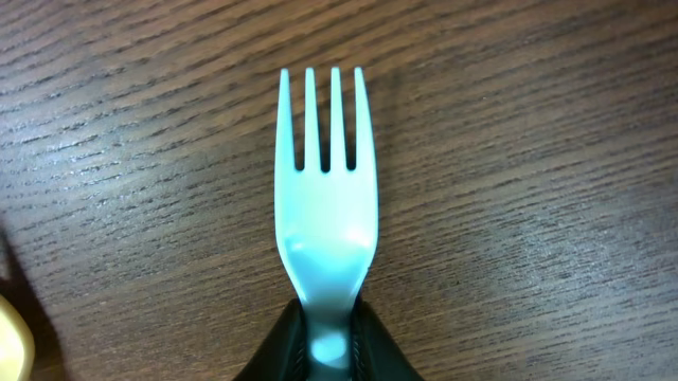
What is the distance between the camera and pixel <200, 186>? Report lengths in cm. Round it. 9 cm
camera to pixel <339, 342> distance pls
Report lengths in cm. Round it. 8 cm
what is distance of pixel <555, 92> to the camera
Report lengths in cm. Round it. 8 cm
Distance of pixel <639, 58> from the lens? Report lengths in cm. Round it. 8 cm
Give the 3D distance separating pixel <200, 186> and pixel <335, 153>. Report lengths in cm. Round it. 4 cm
